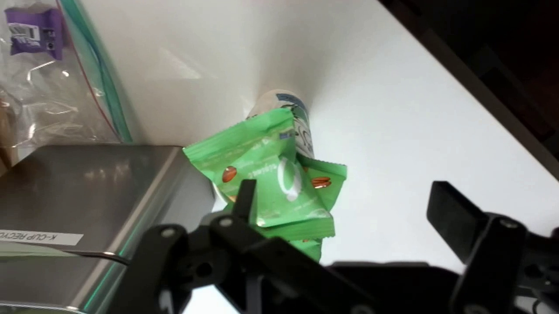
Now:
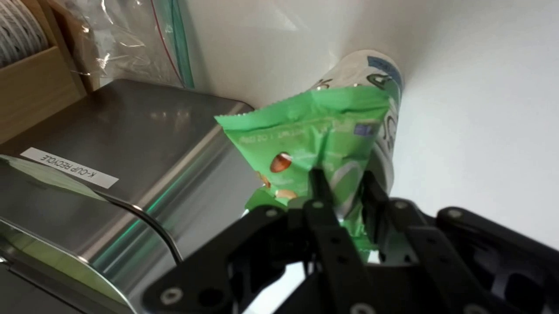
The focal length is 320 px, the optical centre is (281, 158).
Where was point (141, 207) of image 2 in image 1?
[113, 252]
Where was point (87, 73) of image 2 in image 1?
[12, 146]
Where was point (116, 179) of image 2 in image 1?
[81, 235]
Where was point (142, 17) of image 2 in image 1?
[71, 86]
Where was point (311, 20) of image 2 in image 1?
[229, 72]
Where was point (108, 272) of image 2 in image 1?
[100, 312]
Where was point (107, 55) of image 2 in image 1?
[33, 125]
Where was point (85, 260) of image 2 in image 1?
[75, 307]
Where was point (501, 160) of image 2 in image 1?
[386, 153]
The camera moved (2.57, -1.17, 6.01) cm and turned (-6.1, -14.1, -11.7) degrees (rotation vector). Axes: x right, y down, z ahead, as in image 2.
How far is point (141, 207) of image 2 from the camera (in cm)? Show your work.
Match in image 1: (113, 252)
Lens distortion: small
Corrected for the turn = (113, 252) rotated by (6.1, 14.1, 11.7) degrees = (195, 185)
Shift in x = 195 - 141 = 54 px
Pixels from centre = 195 - 281 = -86 px
Depth = (focal length * move right - pixels from centre * move ahead) / shift = (320 * 2.57 - (-86) * 6.01) / 54 = (822.4 - (-516.86)) / 54 = 1339.26 / 54 = 24.8 cm
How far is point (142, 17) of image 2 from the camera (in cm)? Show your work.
Match in image 1: (71, 86)
Lens distortion: small
Corrected for the turn = (71, 86) rotated by (6.1, 14.1, 11.7) degrees = (184, 29)
Shift in x = 184 - 142 = 42 px
Pixels from centre = 184 - 281 = -97 px
Depth = (focal length * move right - pixels from centre * move ahead) / shift = (320 * 2.57 - (-97) * 6.01) / 42 = (822.4 - (-582.97)) / 42 = 1405.37 / 42 = 33.5 cm
